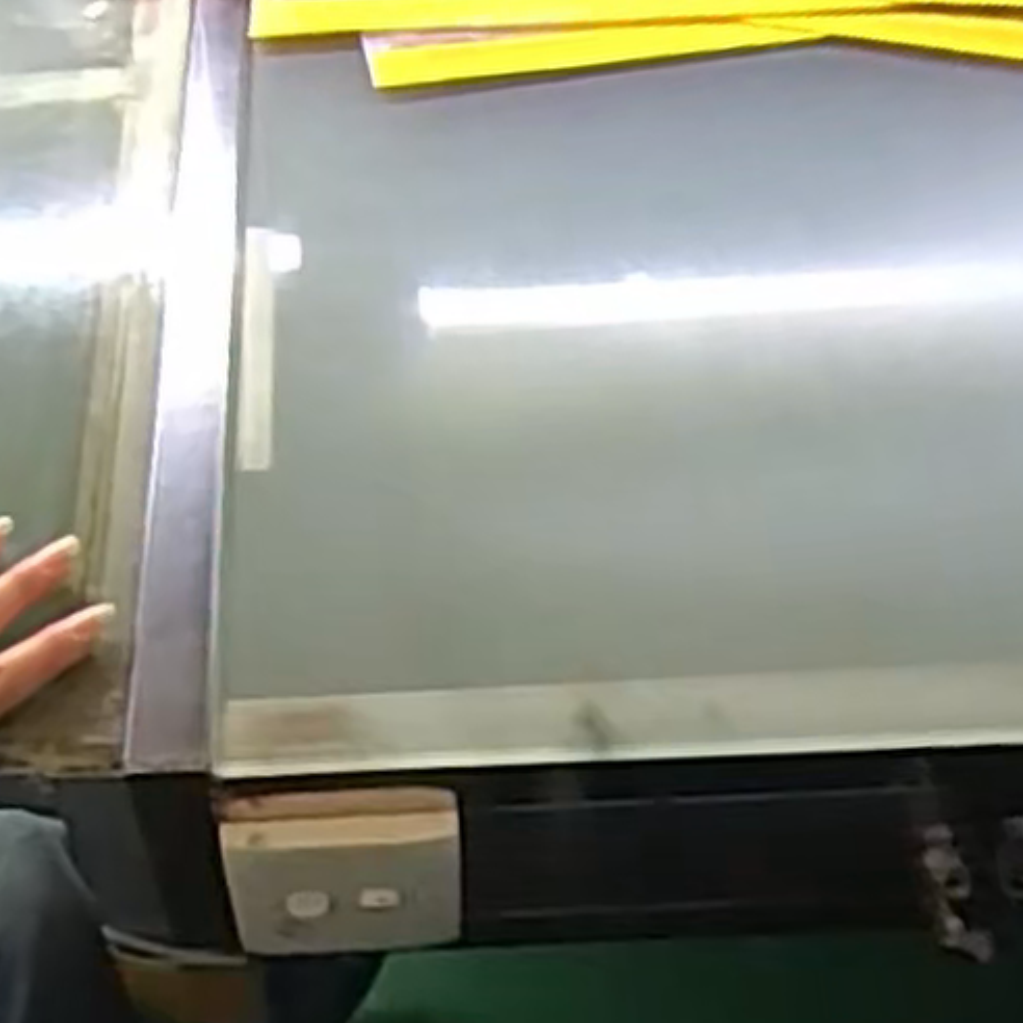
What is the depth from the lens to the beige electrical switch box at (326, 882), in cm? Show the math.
Edges: (223, 871), (461, 871)
Actual size across the line of sight ≈ 9.1 cm
Apparent size = 461 - 223 = 238 px
Focal length ≈ 1500 px
Distance = focal length × actual size / apparent size = 1500 × 9.1 / 238 = 57.4 cm
